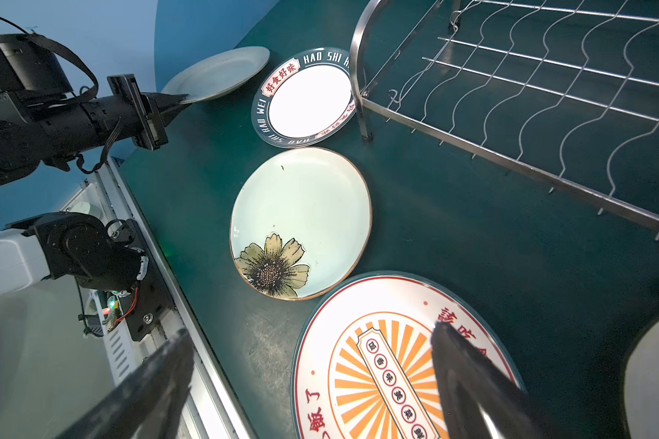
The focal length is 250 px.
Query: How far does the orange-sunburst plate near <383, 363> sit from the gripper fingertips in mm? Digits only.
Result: 202
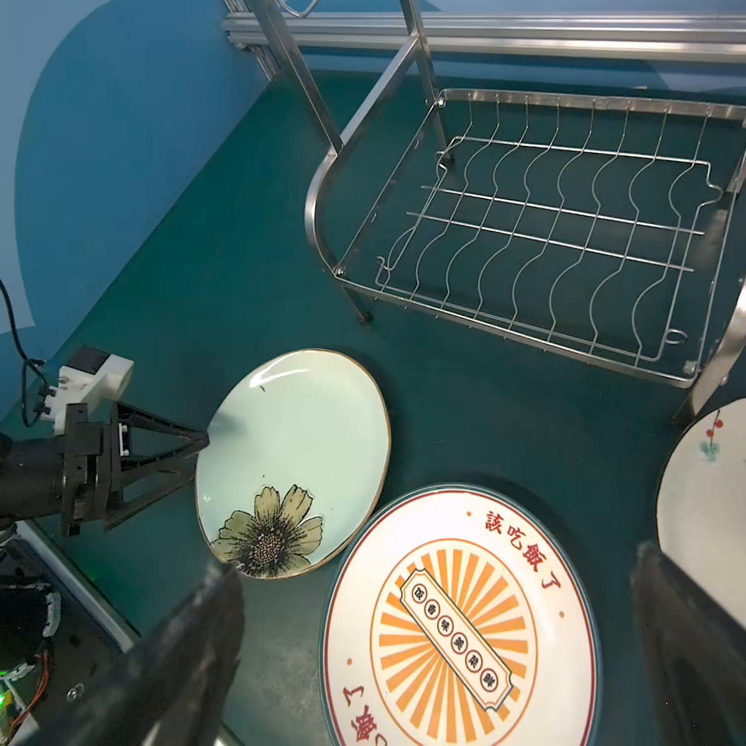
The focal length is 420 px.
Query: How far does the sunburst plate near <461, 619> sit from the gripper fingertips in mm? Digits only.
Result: 261
